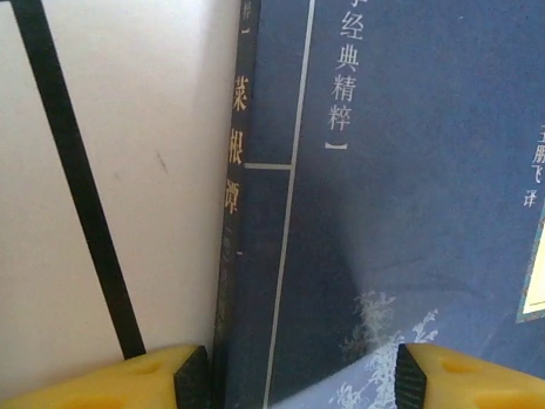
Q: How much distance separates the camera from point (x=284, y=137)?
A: 7.6cm
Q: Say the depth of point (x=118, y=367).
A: 7.9cm
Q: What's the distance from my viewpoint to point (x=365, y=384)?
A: 10.1cm
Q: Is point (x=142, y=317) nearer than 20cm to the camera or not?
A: yes
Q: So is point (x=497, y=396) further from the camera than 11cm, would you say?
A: no
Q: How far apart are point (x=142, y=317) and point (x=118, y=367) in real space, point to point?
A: 1.0cm
